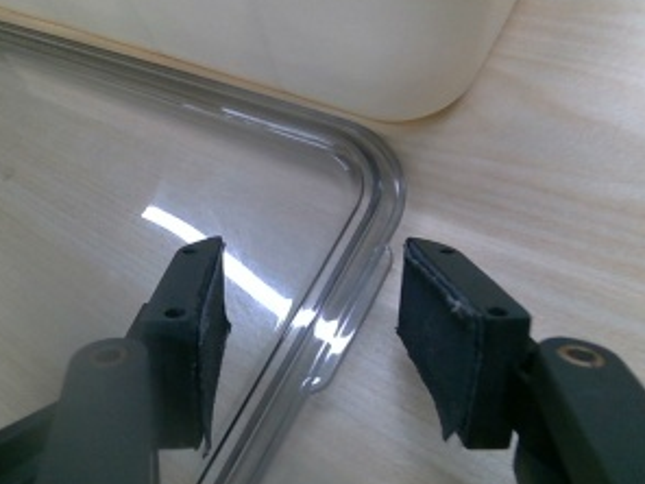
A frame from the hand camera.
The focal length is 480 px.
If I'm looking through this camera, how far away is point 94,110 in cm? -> 17.8
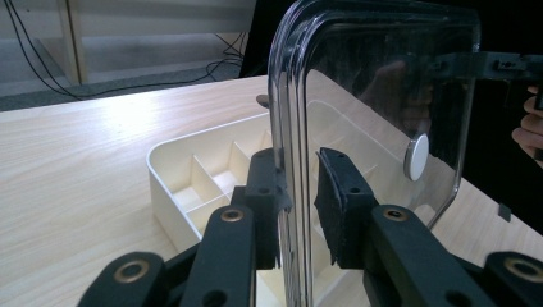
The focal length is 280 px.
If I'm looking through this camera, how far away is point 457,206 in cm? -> 48.6
